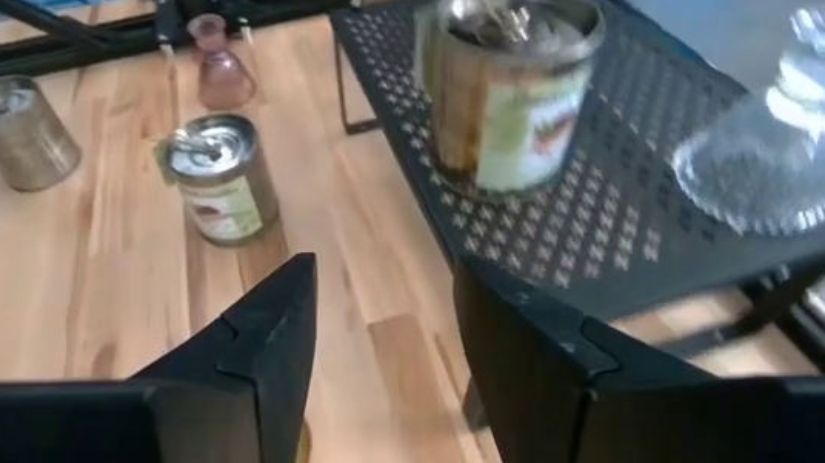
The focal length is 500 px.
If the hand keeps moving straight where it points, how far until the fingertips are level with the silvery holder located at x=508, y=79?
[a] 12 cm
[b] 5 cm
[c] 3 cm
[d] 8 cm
[a] 12 cm

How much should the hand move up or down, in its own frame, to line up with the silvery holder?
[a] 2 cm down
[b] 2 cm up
[b] 2 cm up

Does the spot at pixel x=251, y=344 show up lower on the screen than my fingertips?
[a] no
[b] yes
[b] yes

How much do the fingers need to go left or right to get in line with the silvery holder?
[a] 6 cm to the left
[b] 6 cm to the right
[b] 6 cm to the right

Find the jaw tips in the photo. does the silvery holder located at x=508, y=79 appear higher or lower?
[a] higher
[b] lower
[a] higher

